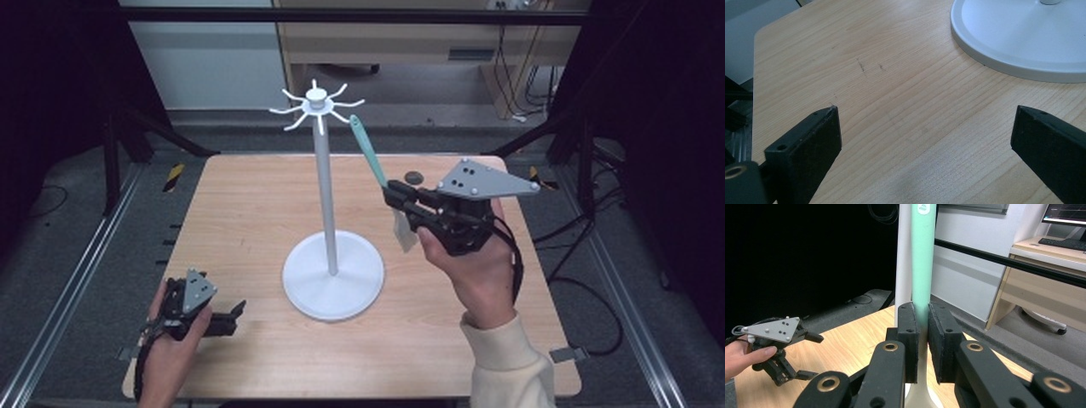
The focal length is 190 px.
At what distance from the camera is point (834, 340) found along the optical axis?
0.56 m

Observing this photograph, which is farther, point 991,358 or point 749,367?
point 749,367

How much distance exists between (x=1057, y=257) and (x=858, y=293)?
1517 mm

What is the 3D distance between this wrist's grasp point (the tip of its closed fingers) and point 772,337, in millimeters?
314

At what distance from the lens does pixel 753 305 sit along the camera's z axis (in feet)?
4.01

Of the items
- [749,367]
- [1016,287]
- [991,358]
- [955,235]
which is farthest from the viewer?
[955,235]

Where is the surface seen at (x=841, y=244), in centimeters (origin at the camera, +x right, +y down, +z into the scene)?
(-49.6, -48.7, 144.1)

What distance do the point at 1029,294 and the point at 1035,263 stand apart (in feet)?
0.73

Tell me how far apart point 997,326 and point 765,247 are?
1.79 m

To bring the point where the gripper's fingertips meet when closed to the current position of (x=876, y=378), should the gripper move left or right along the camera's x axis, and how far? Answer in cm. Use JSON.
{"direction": "left", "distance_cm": 1.7}

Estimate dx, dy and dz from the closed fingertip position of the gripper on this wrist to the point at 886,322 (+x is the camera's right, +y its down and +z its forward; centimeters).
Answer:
(-7.3, 4.8, 53.7)

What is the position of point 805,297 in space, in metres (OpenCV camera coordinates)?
(-0.777, -0.074, 1.441)

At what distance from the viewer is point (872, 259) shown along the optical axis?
170.8cm

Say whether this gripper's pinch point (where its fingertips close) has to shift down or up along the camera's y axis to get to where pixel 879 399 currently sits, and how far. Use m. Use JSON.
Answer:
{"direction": "down", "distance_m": 0.017}

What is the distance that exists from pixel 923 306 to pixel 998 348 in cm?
146.8

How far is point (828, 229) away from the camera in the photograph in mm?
1324

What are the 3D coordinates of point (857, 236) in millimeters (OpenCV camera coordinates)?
(-386, -571, 1504)

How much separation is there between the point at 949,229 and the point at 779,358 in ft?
4.91

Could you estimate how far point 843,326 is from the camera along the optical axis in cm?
61.7

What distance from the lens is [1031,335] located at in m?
1.50

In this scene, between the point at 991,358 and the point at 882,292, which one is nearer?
the point at 991,358

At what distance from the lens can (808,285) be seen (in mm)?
1413

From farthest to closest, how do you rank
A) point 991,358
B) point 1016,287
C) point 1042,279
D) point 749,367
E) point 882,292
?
1. point 882,292
2. point 1016,287
3. point 1042,279
4. point 749,367
5. point 991,358

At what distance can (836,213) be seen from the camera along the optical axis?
130.2 cm

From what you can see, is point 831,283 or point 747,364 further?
point 831,283

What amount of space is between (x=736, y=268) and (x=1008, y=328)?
1.98 meters

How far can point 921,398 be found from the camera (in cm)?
13.4
